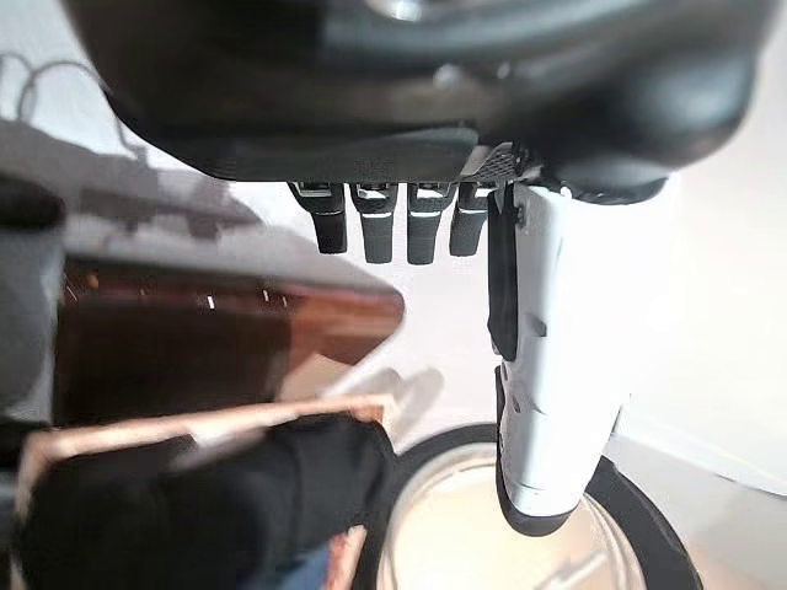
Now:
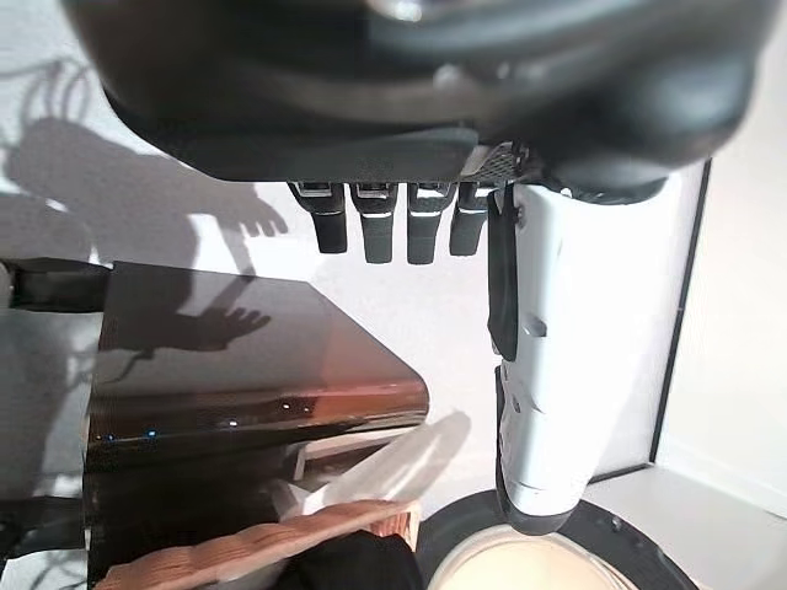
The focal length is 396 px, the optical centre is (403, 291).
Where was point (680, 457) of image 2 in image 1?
[640, 427]
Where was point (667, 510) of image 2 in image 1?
[626, 472]
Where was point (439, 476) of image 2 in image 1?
[412, 428]
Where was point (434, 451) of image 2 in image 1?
[407, 405]
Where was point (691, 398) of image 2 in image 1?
[653, 371]
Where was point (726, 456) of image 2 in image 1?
[682, 425]
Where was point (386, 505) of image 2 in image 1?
[362, 397]
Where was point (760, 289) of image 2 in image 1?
[720, 266]
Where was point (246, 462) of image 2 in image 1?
[225, 344]
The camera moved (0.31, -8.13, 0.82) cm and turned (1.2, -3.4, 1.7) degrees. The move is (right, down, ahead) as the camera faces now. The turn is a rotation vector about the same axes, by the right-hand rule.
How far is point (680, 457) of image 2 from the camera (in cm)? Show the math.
Match in image 1: (640, 427)
Lens distortion: small
Corrected for the turn = (640, 427) rotated by (-1.2, 3.4, -1.7) degrees = (679, 434)
Shift in y = 434 − 457 = -23 px
Pixels from centre = 434 − 291 = 143 px
Depth = (focal length × move down − pixels from centre × move ahead) / shift = (396 × (-8.13) − 143 × 0.82) / (-23) = (-3219.48 − 117.26) / (-23) = -3336.74 / (-23) = 145.1 cm
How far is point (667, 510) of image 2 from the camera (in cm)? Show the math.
Match in image 1: (626, 472)
Lens distortion: small
Corrected for the turn = (626, 472) rotated by (-1.2, 3.4, -1.7) degrees = (666, 482)
Shift in y = 482 − 510 = -28 px
Pixels from centre = 482 − 291 = 191 px
Depth = (focal length × move down − pixels from centre × move ahead) / shift = (396 × (-8.13) − 191 × 0.82) / (-28) = (-3219.48 − 156.62) / (-28) = -3376.1 / (-28) = 120.6 cm
